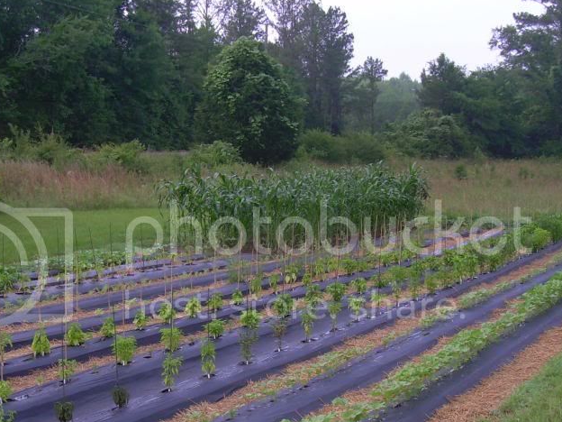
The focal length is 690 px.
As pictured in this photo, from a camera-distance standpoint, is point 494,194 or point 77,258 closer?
point 77,258

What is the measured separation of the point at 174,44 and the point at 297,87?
8416 millimetres

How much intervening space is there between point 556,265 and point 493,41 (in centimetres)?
3735

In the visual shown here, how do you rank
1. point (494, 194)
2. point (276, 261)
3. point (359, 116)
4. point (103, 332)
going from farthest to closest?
1. point (359, 116)
2. point (494, 194)
3. point (276, 261)
4. point (103, 332)

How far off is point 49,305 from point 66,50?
1061 inches

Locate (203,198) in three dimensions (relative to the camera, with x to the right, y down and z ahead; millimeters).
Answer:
(-1372, -214, 12215)

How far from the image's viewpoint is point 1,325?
6.79m

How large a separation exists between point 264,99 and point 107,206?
610 inches

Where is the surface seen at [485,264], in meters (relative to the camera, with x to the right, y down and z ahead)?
(3.11, 0.83, 10.77)

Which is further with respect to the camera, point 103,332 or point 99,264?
point 99,264

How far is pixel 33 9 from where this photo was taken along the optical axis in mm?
33859

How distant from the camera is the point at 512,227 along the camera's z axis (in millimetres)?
15093

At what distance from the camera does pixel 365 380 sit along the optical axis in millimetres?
5493

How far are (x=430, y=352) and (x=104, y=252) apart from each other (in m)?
6.12

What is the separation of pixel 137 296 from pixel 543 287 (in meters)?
4.75

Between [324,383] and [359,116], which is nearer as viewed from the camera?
[324,383]

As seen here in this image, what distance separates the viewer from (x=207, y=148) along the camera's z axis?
27.7 meters

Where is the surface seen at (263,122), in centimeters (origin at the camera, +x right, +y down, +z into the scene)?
(-83, -400, 3169)

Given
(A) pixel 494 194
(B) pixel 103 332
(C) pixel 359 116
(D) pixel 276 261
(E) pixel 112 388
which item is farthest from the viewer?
(C) pixel 359 116

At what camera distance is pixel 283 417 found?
461 cm

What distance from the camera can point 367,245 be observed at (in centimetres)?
1286

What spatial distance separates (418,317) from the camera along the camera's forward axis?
7.75 metres

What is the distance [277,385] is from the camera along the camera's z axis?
5.25m
